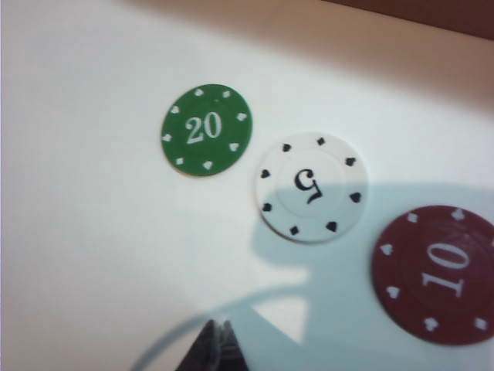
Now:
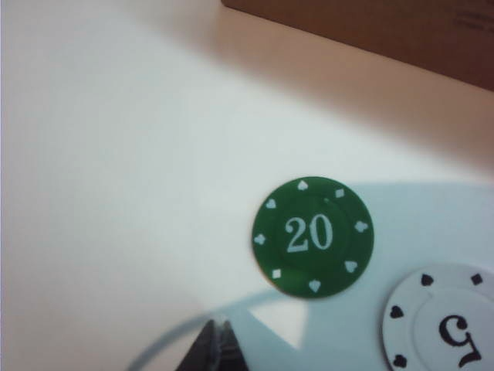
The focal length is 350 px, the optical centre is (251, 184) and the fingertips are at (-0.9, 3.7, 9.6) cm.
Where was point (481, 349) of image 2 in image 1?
[322, 190]
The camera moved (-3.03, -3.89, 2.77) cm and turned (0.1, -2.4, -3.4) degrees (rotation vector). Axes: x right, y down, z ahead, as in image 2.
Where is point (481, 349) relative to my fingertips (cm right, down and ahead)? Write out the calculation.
Match in image 1: (322, 190)
Lens distortion: small
Without the rotation = (322, 190) rotated by (-0.1, 2.4, 3.4) degrees = (337, 195)
Disparity in y = 195 − 349 = -154 px
Pixels from centre = 195 − 184 = 11 px
Depth = (focal length × move down − pixels from centre × move ahead) ÷ disparity = (350 × (-3.89) − 11 × 2.77) ÷ (-154) = (-1361.5 − 30.47) ÷ (-154) = -1391.97 ÷ (-154) = 9.0 cm
Right of the camera = (x − centre x) × depth ÷ focal length = (481 − 251) × 9.0 ÷ 350 = 5.9 cm
Down from the camera = (y − centre y) × depth ÷ focal length = (349 − 184) × 9.0 ÷ 350 = 4.2 cm
From the fingertips = (right, down, depth) − fingertips = (5.9, 4.2, 9.0) − (-0.9, 3.7, 9.6) = (6.8, 0.5, -0.6) cm
Between the fingers? no
